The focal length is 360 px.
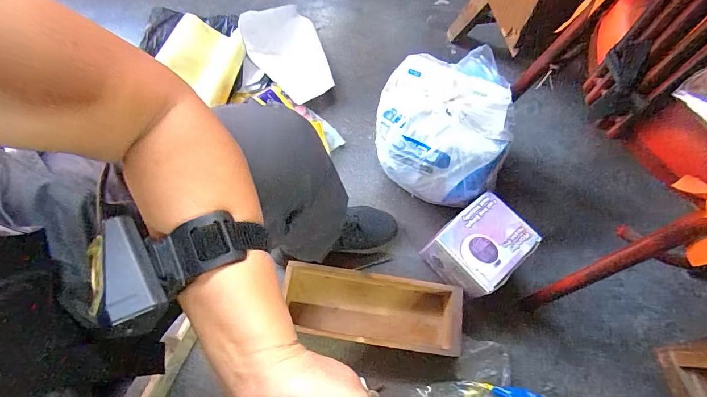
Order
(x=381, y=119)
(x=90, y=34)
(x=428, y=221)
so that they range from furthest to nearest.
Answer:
(x=428, y=221) → (x=381, y=119) → (x=90, y=34)

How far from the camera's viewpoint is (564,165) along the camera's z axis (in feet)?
2.698

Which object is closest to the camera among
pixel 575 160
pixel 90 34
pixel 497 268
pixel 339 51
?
pixel 90 34

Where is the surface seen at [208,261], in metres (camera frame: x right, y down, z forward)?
(-0.090, 0.039, 0.223)

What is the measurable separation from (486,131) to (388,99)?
0.567ft

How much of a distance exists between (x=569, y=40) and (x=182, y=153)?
1.796 feet

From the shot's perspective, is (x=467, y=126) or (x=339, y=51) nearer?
(x=467, y=126)

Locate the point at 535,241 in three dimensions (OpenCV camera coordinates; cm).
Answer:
(30.5, 7.2, 61.0)

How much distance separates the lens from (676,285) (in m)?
0.733

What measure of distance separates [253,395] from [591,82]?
46.5 centimetres

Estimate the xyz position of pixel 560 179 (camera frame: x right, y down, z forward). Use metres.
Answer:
(0.463, -0.044, 0.815)

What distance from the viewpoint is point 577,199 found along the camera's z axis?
80.2cm

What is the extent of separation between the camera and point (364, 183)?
2.566 ft

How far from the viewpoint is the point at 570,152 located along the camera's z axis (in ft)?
2.716

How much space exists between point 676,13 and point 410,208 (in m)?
0.494

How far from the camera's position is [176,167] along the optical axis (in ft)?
0.771

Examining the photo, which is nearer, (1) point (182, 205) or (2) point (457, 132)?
(1) point (182, 205)

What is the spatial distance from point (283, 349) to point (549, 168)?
785mm

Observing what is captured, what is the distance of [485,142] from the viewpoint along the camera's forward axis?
0.605 metres

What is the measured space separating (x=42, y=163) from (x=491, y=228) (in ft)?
1.944

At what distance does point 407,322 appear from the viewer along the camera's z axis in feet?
2.175

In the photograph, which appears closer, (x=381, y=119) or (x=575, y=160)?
(x=381, y=119)

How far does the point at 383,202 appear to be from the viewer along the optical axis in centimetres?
76.3
